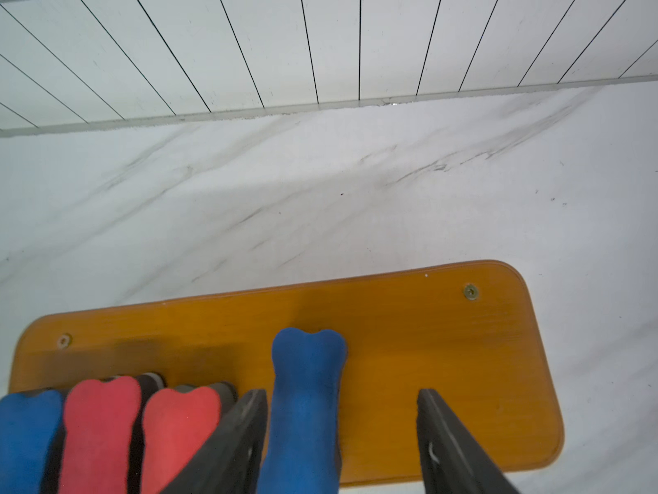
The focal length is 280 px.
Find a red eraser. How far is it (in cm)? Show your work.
Location: (103, 405)
Opposite edges: (65, 433), (131, 437)
Size in the image = √((131 − 65)² + (437 − 433)²) = 66 px
Actual size ≈ 3.3 cm
Depth = focal length × actual size ÷ size in the image = 280 × 3.3 ÷ 66 = 14.0 cm
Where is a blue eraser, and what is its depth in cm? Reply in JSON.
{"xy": [23, 424], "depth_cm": 13.5}
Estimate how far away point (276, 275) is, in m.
0.316
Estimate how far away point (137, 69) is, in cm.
33.6
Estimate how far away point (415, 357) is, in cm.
15.0
